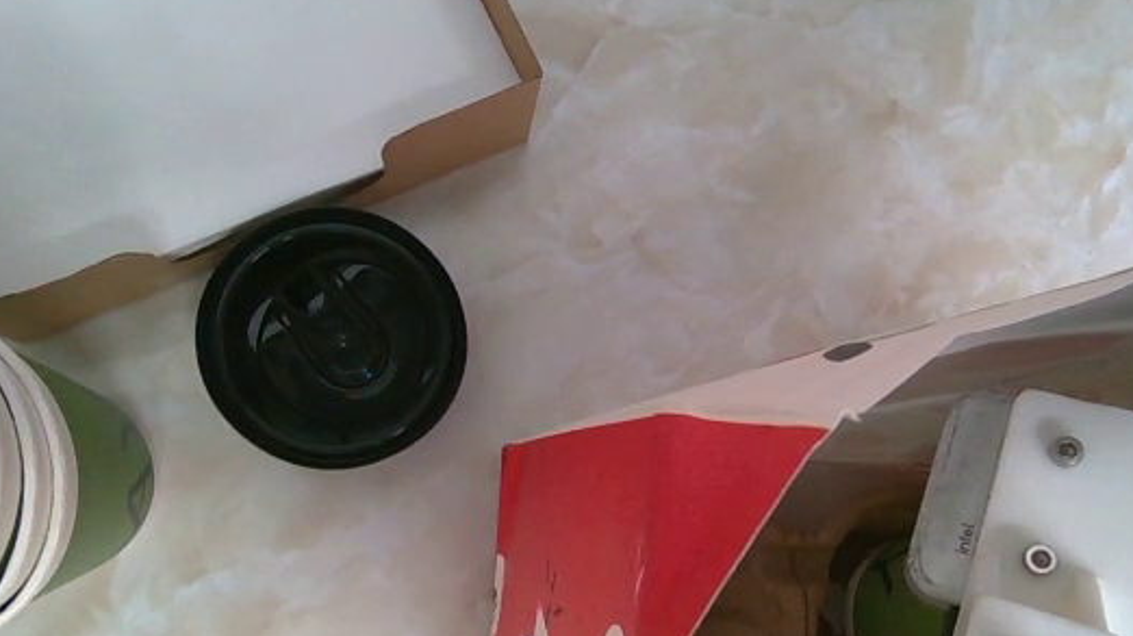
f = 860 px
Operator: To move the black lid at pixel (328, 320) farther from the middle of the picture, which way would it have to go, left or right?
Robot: left
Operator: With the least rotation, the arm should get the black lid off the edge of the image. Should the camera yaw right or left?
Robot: right
